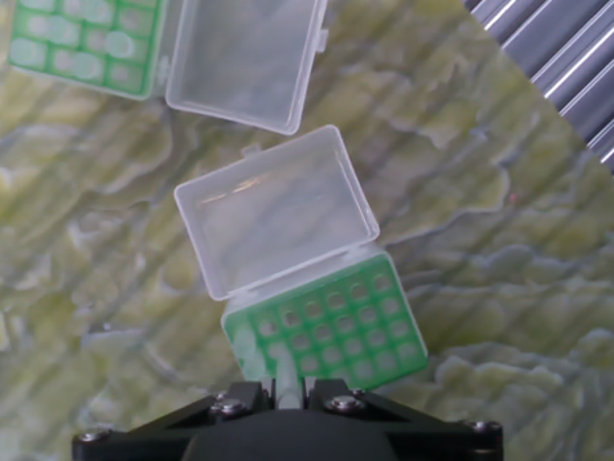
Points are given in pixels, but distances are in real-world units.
Q: How distant is point (221, 76) from point (73, 294)? Round it.
A: 23 cm.
Q: What is the distance between the camera and point (164, 371)? Round it.
A: 56 cm.
Q: What's the depth of point (78, 77) in this frame? Round it.
A: 37 cm.
Q: Need depth of point (73, 294) from the camera. Round it.
A: 53 cm.
Q: Tell me how far into the scene point (549, 292) sits, measured from the camera. Round it.
A: 56 cm.
Q: how far apart point (604, 415) and point (385, 375)
Round it.
A: 31 cm.
